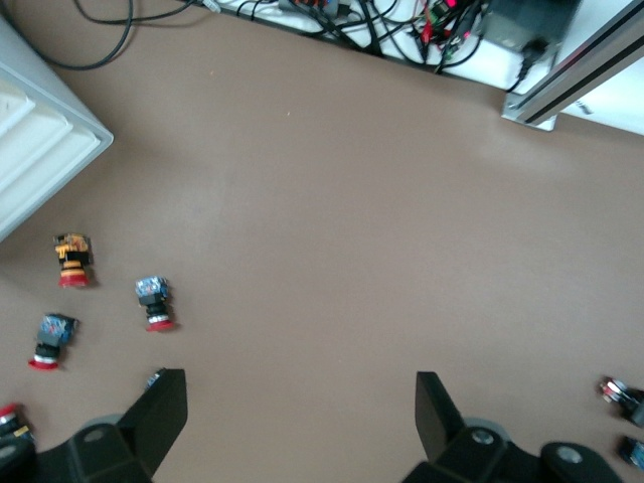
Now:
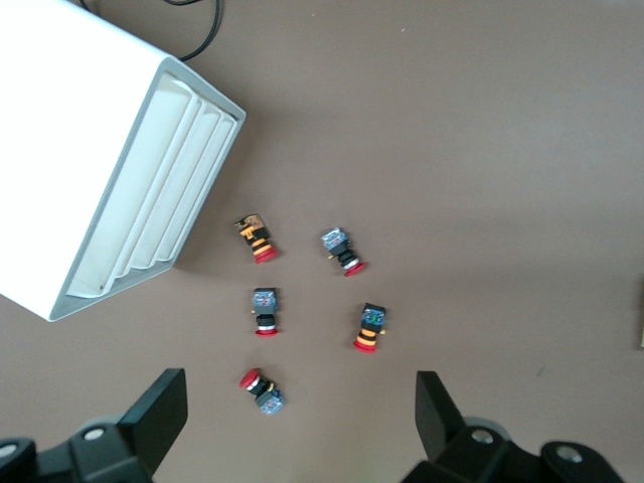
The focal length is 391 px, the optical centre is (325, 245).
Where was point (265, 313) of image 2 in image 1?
[48, 343]
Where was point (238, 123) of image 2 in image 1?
[102, 143]
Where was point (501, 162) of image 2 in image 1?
[345, 268]
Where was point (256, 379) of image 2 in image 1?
[8, 416]
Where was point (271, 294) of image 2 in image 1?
[64, 324]
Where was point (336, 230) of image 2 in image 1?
[154, 279]
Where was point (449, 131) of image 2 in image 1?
[303, 220]
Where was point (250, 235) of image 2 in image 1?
[62, 255]
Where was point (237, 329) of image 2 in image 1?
[16, 352]
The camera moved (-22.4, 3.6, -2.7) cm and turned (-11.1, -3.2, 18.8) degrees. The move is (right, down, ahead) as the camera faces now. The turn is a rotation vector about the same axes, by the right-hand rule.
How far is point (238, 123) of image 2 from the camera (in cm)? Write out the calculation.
Same point in image 1: (102, 143)
Lens distortion: small
Corrected for the turn = (102, 143) rotated by (11.1, 3.2, -18.8) degrees = (86, 141)
Disparity in x = 86 - 238 = -152 px
Pixels from centre = 86 - 325 = -239 px
Depth = (focal length * move right - pixels from centre * move ahead) / disparity = (391 * (-22.4) - (-239) * (-2.7)) / (-152) = (-8758.4 - 645.3) / (-152) = -9403.7 / (-152) = 61.9 cm
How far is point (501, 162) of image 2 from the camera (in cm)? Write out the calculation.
Same point in image 1: (345, 268)
Lens distortion: small
Corrected for the turn = (345, 268) rotated by (11.1, 3.2, -18.8) degrees = (361, 182)
Disparity in x = 361 - 501 = -140 px
Pixels from centre = 361 - 325 = 36 px
Depth = (focal length * move right - pixels from centre * move ahead) / disparity = (391 * (-22.4) - 36 * (-2.7)) / (-140) = (-8758.4 - (-97.2)) / (-140) = -8661.2 / (-140) = 61.9 cm
